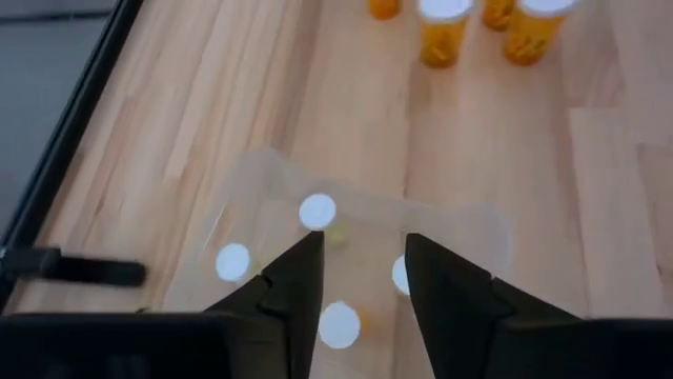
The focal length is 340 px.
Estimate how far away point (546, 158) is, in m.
0.296
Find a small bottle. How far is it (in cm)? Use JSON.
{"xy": [437, 58], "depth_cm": 33.9}
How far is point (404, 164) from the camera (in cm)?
31.8
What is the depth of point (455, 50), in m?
0.330
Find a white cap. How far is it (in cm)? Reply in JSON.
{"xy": [340, 320], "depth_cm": 21.7}
